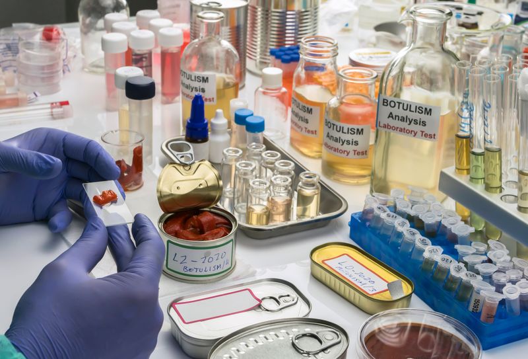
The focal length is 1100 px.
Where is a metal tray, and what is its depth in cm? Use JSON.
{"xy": [275, 230], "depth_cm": 98.0}
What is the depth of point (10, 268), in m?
0.930
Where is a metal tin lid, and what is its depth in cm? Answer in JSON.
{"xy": [187, 180], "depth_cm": 93.1}
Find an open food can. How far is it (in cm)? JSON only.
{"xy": [193, 218], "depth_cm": 92.9}
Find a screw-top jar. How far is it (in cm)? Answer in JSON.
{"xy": [312, 92], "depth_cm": 113.3}
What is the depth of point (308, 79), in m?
1.137
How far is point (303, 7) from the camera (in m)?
1.300
